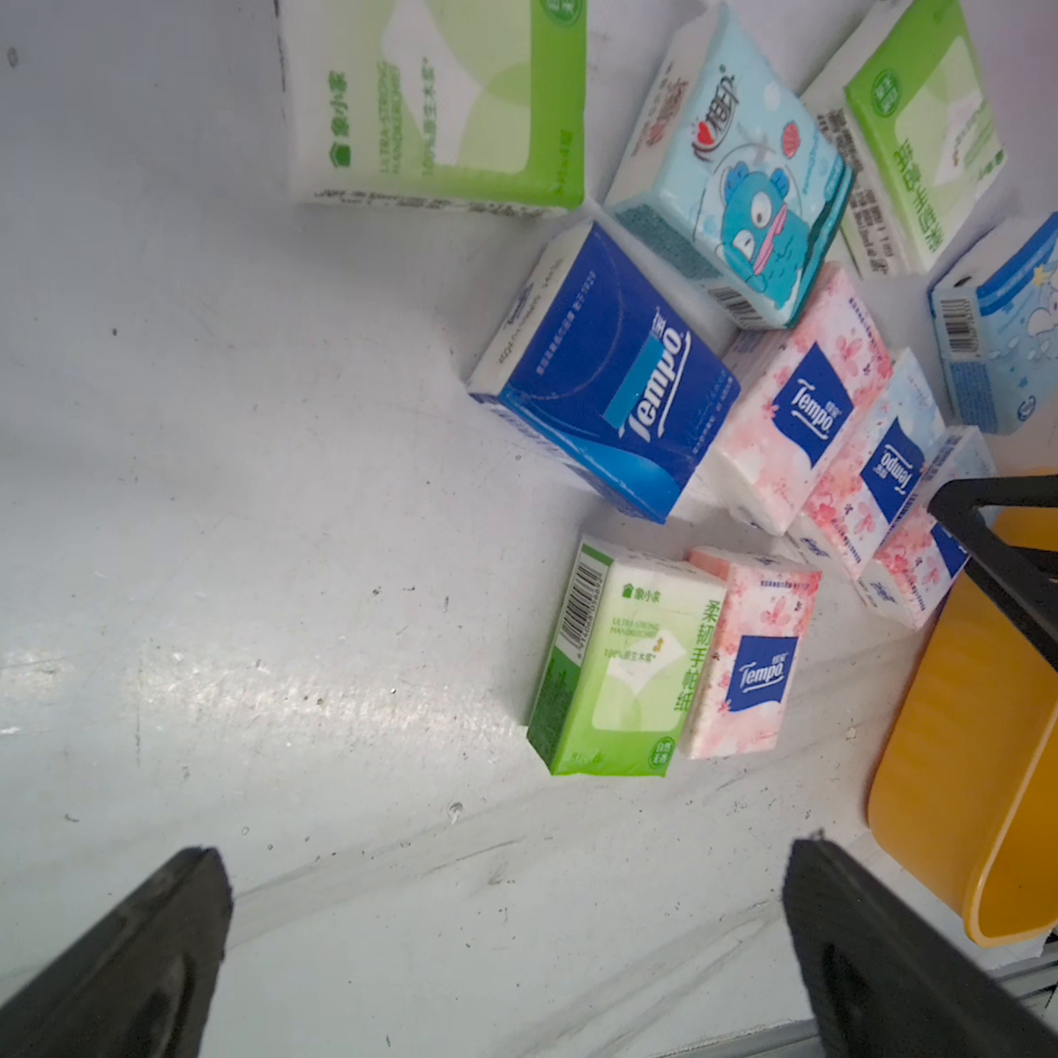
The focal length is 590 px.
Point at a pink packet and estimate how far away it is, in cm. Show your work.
Location: (769, 585)
Opposite edges: (750, 751), (755, 555)
Span in pixels = sqrt((755 - 750)**2 + (751 - 555)**2) = 196 px
Actual span ~ 7.7 cm
Depth = focal length * actual span / span in pixels = 590 * 7.7 / 196 = 23.2 cm
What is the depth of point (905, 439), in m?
0.226
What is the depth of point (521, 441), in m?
0.193
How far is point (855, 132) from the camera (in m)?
0.193
